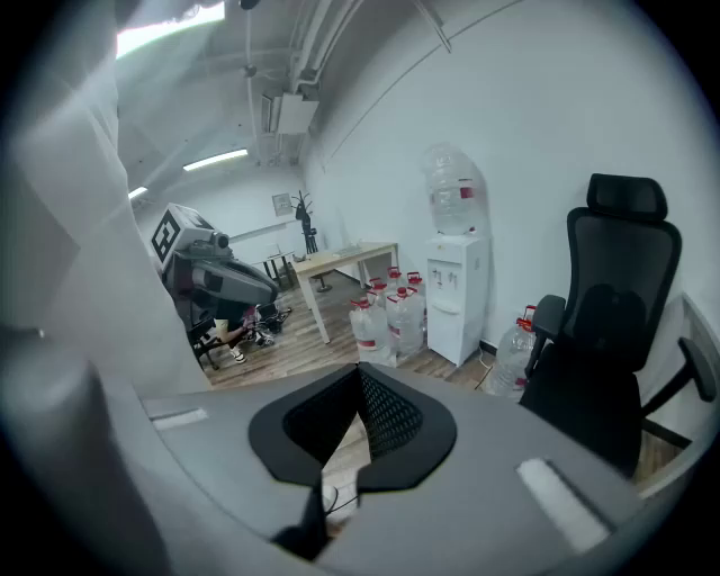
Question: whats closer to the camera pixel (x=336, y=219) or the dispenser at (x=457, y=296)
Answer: dispenser at (x=457, y=296)

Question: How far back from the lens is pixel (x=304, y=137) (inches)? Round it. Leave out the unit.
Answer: 121

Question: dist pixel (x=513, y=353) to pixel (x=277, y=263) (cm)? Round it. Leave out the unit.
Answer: 417

